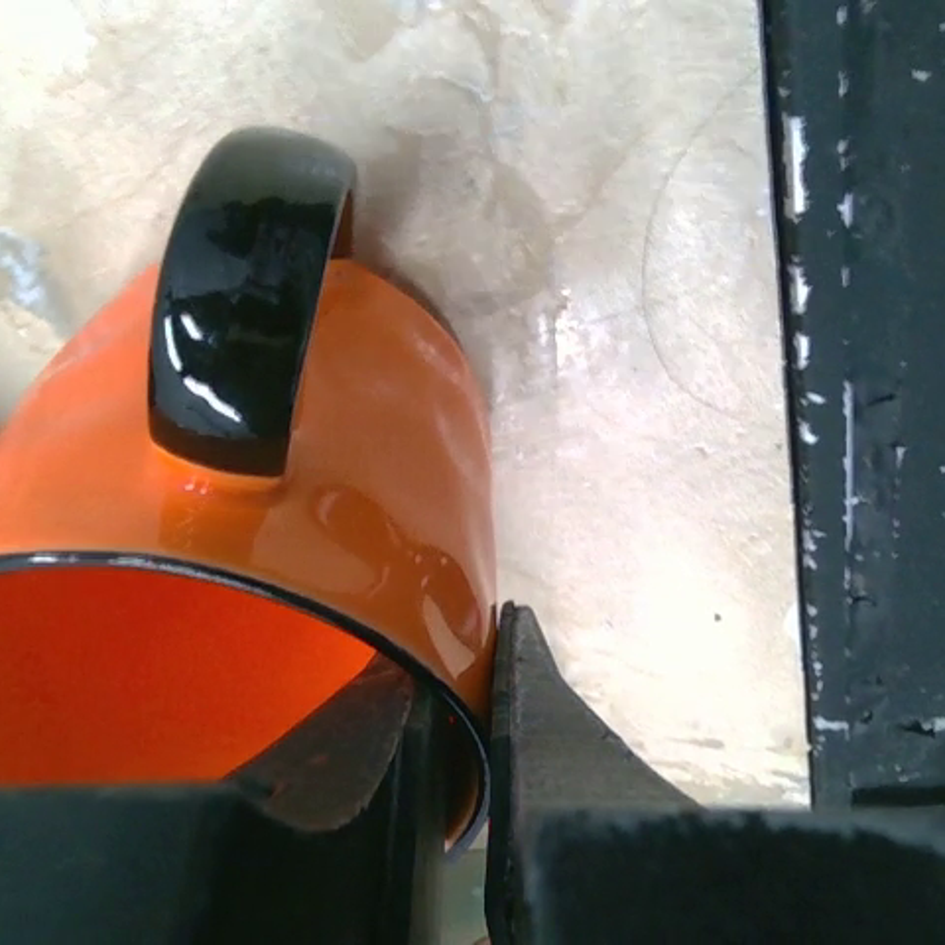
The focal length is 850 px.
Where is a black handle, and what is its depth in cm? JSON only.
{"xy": [260, 227], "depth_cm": 9.4}
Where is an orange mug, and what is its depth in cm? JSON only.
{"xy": [203, 536], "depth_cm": 9.5}
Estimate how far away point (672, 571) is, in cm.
21.0
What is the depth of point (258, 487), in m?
0.104
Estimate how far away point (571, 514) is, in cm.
19.8
